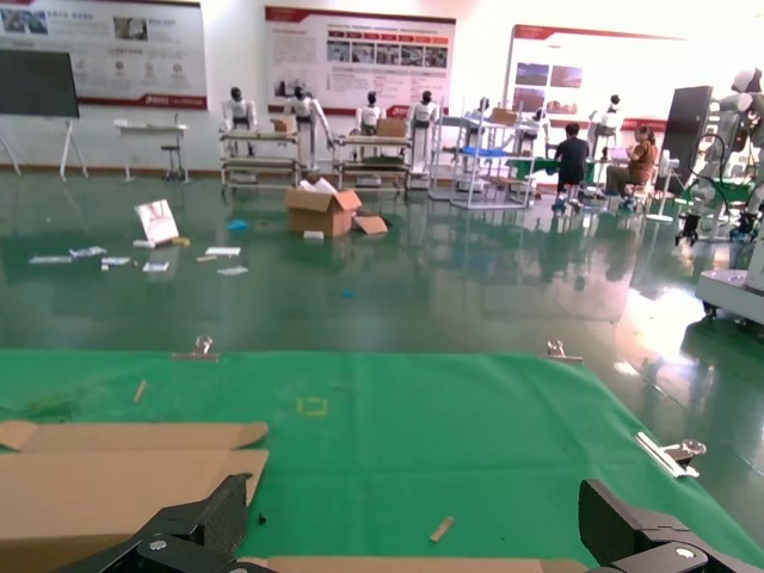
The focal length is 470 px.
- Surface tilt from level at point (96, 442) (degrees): 3
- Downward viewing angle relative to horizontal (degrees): 19
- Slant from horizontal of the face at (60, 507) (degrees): 24
